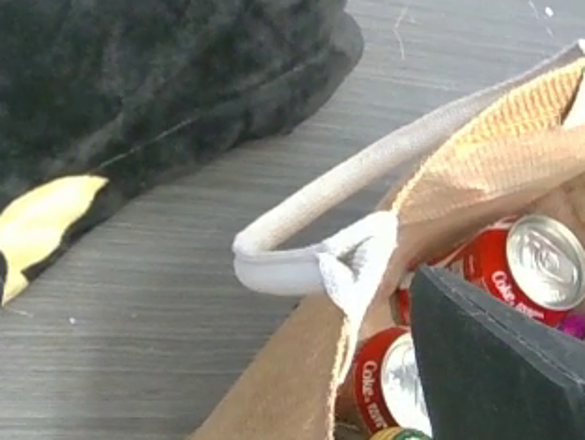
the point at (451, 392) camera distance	13 cm
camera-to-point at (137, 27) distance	38 cm
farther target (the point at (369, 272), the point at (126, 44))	the point at (126, 44)
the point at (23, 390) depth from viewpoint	39 cm
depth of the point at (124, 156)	42 cm
